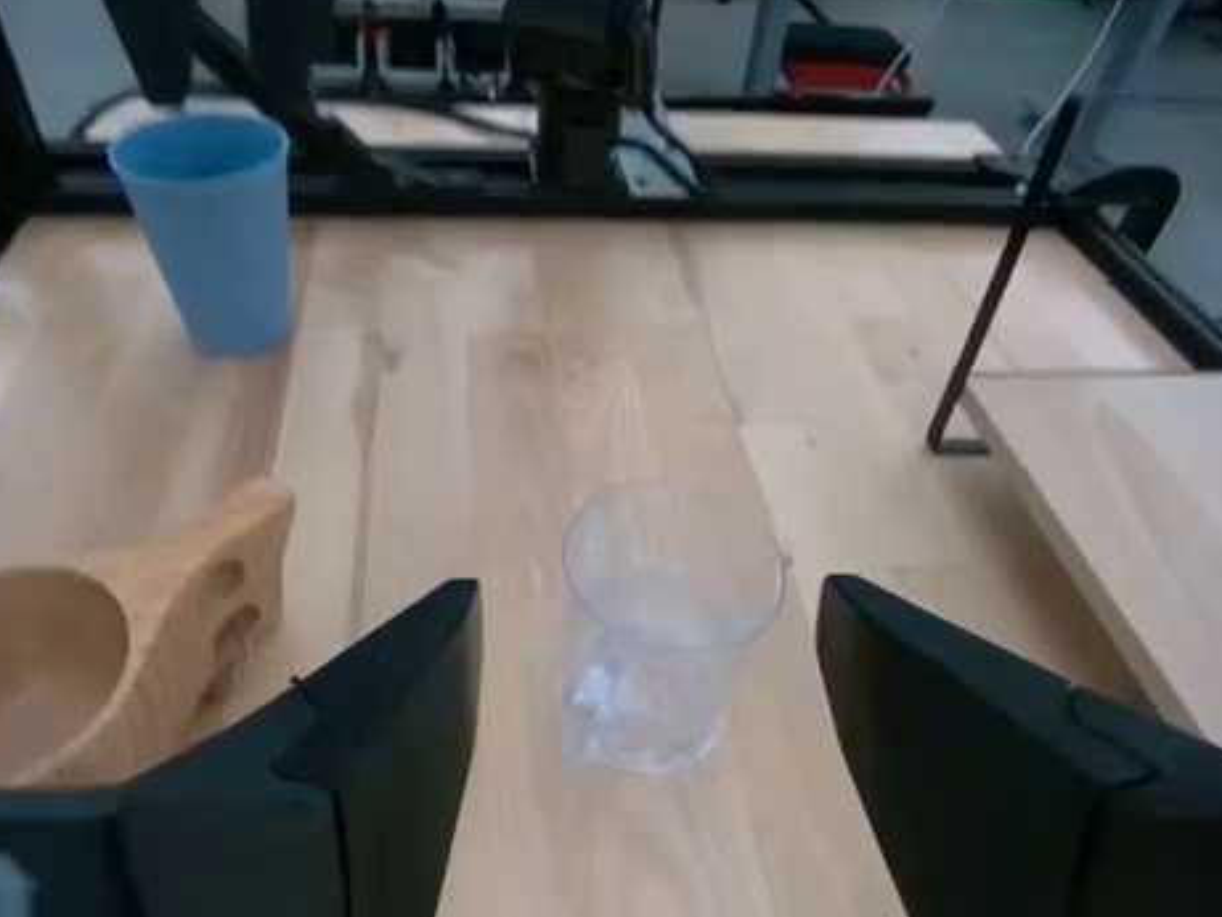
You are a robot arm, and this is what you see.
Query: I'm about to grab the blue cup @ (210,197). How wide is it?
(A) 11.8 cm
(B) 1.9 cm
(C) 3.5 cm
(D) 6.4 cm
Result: D
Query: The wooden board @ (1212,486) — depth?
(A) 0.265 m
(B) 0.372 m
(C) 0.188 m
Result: B
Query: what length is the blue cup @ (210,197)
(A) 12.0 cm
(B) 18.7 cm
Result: A
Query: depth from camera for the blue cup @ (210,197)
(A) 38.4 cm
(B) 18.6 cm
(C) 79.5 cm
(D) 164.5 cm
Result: A
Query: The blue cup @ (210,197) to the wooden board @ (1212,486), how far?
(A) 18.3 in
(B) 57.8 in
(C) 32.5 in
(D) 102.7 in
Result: A
